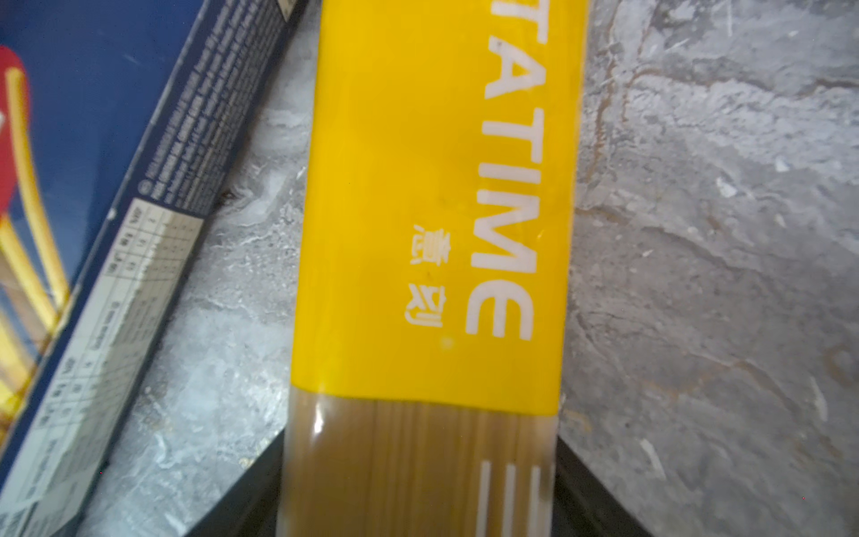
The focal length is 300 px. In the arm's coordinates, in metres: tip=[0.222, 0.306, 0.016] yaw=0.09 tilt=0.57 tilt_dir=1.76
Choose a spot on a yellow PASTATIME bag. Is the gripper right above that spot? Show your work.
Yellow PASTATIME bag: pixel (432, 232)
Going straight down, the gripper lands at: (415, 428)
Offset right in the image ≈ 0.006 m
Offset up in the image ≈ 0.054 m
Image right, in the arm's axes = (cos(yaw), sin(yaw)) = (cos(0.09), sin(0.09)) = (0.996, 0.090)
Image up, in the arm's axes = (-sin(yaw), cos(yaw)) = (-0.090, 0.996)
Move = offset right × image right + offset up × image up = 0.006 × (0.996, 0.090) + 0.054 × (-0.090, 0.996) = (0.001, 0.054) m
Goal = tip + move = (0.222, 0.306) + (0.001, 0.054) = (0.223, 0.360) m
Distance to move = √(0.001² + 0.054²) = 0.054 m
Lined up (within 0.02 m)? 0.054 ≥ 0.02, so no
